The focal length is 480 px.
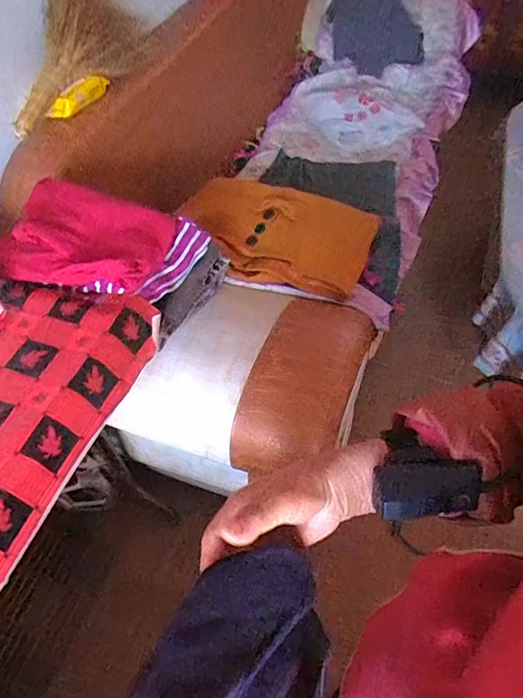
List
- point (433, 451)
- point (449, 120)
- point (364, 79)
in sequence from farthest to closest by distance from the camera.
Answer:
point (449, 120) > point (364, 79) > point (433, 451)

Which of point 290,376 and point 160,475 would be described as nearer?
point 290,376

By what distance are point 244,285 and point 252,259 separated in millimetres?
73

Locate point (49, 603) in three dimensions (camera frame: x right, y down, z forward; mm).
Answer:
(-512, 614, 1126)

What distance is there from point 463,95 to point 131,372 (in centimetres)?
208.8

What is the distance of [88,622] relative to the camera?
3.775ft

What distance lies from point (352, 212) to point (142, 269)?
0.551m

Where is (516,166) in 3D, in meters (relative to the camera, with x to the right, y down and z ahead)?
(0.800, -0.572, 1.552)

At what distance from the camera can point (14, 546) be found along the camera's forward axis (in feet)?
1.767

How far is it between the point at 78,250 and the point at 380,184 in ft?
3.545

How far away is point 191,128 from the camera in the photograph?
1413 mm

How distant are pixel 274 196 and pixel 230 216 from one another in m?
0.119

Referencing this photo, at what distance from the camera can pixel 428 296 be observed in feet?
5.082

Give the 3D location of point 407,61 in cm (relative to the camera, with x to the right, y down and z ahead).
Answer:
(54.3, -107.5, 184.7)

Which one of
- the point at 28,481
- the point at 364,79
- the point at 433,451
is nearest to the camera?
the point at 433,451

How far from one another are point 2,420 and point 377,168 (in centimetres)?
129.6

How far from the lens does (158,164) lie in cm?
147.5

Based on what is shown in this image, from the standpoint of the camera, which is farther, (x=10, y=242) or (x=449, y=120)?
(x=449, y=120)

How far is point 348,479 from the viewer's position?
0.353 meters

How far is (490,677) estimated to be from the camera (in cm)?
25.3

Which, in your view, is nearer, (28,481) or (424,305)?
(28,481)

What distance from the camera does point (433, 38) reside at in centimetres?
180.9

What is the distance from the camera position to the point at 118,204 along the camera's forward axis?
32.49 inches
